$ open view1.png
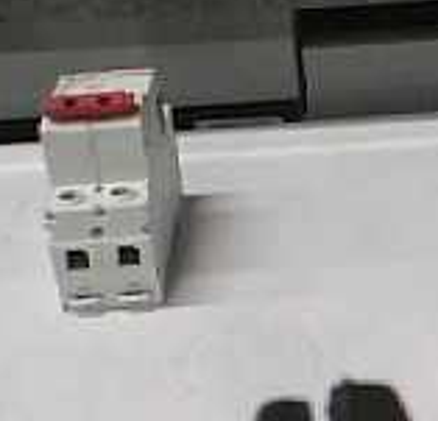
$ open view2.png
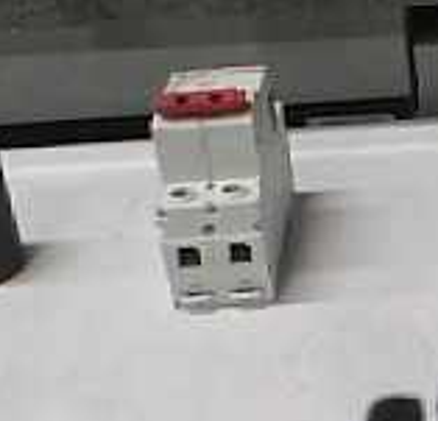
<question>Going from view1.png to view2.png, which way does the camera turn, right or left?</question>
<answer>left</answer>
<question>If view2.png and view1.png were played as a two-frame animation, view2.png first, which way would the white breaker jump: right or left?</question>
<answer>left</answer>
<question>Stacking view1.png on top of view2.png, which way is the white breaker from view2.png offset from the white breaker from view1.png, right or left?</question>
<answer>right</answer>
